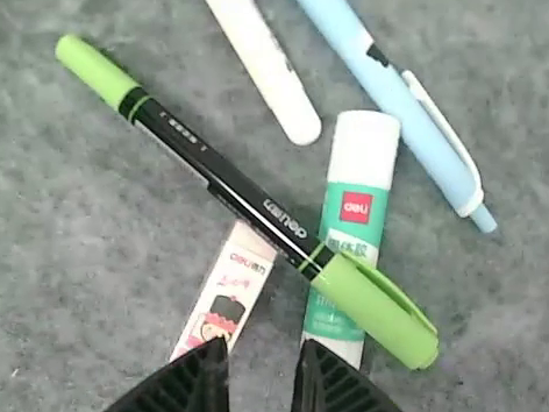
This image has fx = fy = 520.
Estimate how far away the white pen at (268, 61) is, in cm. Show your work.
Real size ≈ 1.2 cm
Edge pixels: (249, 73), (283, 53)
Size in pixels = √((283 − 249)² + (73 − 53)²) = 39 px
Distance = focal length × real size / size in pixels = 520 × 1.2 / 39 = 16.0 cm
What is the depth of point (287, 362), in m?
0.175
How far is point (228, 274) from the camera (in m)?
0.155
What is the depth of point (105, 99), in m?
0.152
